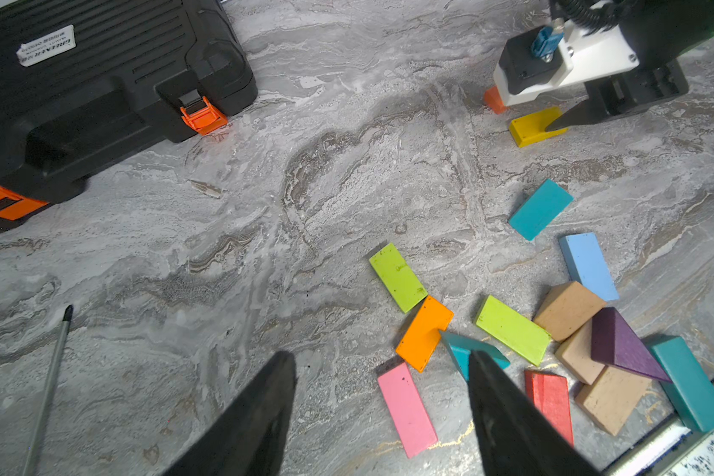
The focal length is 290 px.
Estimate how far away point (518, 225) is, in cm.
30.1
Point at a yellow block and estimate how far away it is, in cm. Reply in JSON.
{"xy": [528, 126], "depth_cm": 33.0}
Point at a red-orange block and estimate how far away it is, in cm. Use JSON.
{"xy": [545, 387], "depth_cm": 24.4}
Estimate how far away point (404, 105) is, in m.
0.371
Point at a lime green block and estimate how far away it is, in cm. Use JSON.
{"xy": [394, 272], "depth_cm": 28.6}
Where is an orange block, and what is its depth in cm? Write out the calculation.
Position in the image: (417, 345)
Edges: (410, 325), (438, 341)
Apparent size = √((438 - 410)² + (341 - 325)²) = 32 px
Real size ≈ 2.9 cm
Distance = focal length · real size / apparent size = 290 · 2.9 / 32 = 26.3 cm
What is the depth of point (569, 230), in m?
0.301
